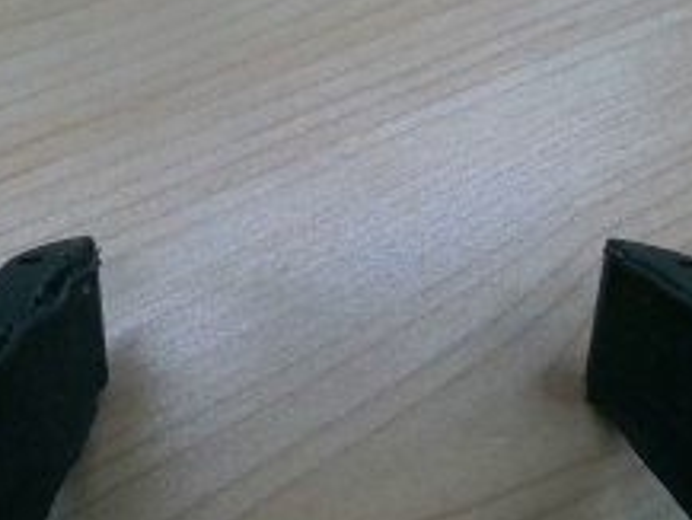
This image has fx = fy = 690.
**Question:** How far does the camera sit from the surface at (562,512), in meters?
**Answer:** That's 0.099 meters.

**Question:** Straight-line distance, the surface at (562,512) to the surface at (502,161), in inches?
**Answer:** ~2.3 inches

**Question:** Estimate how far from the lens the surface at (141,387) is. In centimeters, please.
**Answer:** 10.2 centimeters or so.

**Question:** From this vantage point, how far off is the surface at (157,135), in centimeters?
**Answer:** Maybe 12.3 centimeters.

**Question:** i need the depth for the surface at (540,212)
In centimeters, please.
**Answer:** The depth is 12.3 centimeters.

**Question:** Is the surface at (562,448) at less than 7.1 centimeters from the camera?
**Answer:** no

